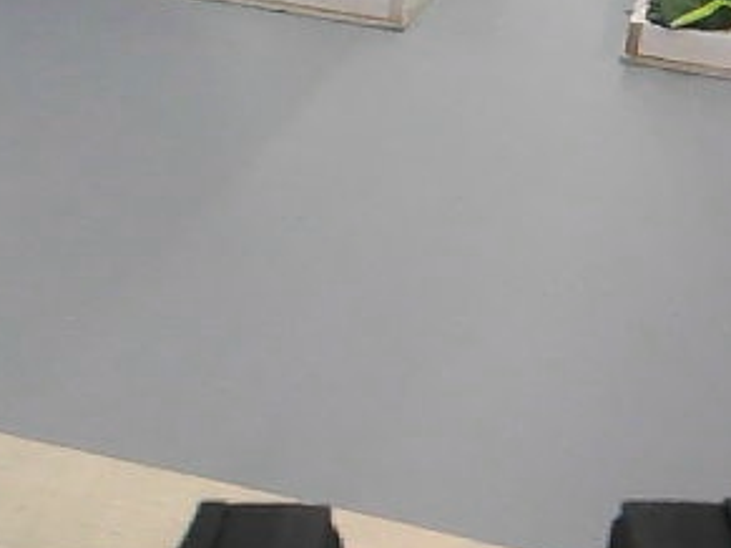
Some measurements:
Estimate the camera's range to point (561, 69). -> Around 262.7 cm
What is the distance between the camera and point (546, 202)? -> Around 214.2 cm
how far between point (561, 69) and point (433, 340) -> Around 103.9 cm
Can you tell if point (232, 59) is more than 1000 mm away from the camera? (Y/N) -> Y
